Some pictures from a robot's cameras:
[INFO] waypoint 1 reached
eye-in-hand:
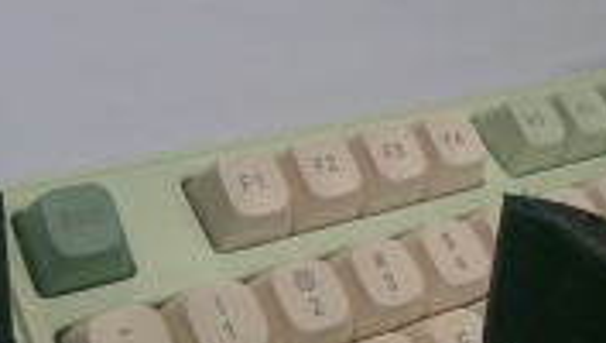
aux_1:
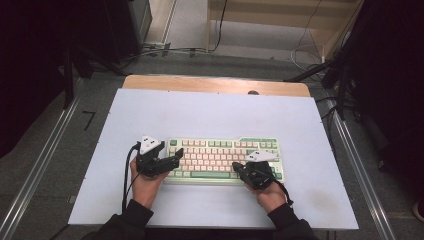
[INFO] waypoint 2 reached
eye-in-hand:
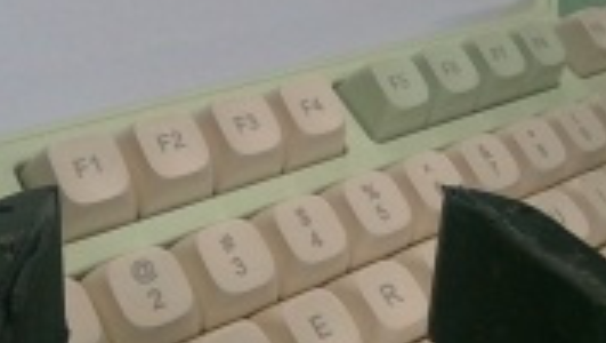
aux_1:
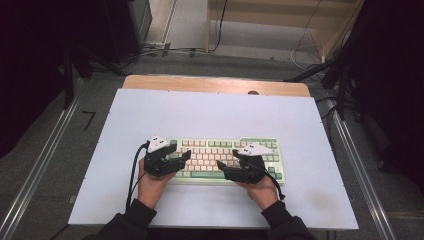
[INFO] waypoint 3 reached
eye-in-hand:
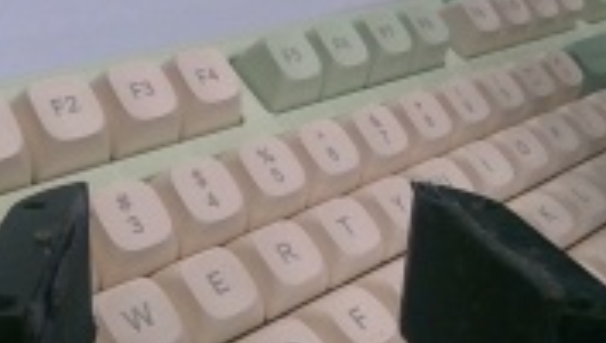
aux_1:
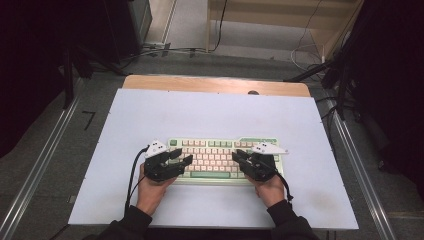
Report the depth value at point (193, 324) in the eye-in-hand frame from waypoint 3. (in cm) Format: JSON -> {"result_cm": 13.3}
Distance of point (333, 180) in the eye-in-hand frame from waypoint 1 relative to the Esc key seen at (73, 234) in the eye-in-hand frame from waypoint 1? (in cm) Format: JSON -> {"result_cm": 5.9}
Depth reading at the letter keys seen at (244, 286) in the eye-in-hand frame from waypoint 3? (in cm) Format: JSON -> {"result_cm": 14.2}
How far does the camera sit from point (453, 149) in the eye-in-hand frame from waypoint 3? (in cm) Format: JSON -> {"result_cm": 21.1}
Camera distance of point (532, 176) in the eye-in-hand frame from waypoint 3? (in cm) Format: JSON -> {"result_cm": 21.5}
